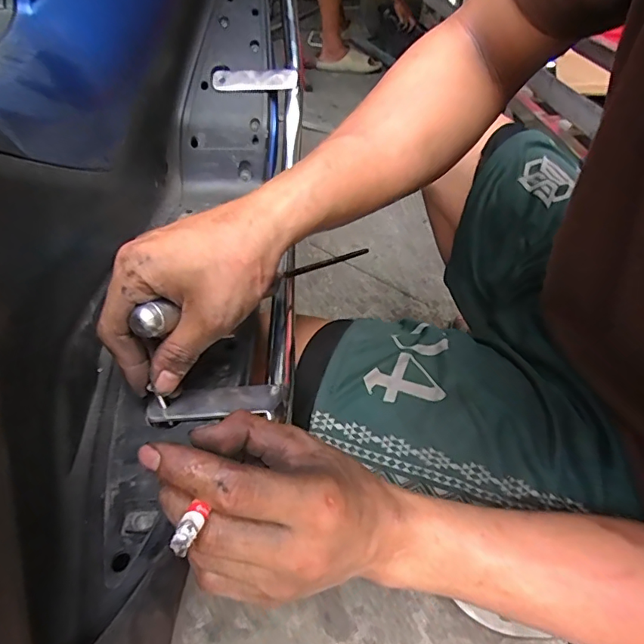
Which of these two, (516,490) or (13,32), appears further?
(13,32)

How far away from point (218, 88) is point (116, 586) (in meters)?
0.54

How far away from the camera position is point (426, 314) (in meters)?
1.00

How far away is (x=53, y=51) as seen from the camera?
1.354 feet

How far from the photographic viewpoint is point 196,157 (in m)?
0.58

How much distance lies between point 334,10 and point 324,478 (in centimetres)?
244.4

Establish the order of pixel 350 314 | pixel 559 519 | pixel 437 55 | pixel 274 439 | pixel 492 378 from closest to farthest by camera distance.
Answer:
pixel 274 439, pixel 559 519, pixel 437 55, pixel 492 378, pixel 350 314

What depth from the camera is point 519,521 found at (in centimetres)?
28.6

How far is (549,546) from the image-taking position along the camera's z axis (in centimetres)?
27.4

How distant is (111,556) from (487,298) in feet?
1.52

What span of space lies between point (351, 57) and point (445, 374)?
2.12 m

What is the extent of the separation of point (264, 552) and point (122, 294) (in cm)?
15.5

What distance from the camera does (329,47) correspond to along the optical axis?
213.4 centimetres

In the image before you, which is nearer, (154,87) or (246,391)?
(246,391)

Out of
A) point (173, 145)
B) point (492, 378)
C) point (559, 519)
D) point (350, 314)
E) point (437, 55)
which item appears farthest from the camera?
point (350, 314)

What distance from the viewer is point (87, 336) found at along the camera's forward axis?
32.7cm

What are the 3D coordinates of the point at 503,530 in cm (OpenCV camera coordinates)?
(10.4, 12.0, 27.7)

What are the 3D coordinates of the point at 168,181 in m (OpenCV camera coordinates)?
(-0.182, -0.165, 0.571)

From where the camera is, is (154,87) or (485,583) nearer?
(485,583)

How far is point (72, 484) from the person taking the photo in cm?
26.3

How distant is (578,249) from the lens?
0.33 m

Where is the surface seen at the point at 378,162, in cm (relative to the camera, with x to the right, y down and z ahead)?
(3.8, -10.7, 32.4)

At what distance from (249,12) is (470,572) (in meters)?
0.65
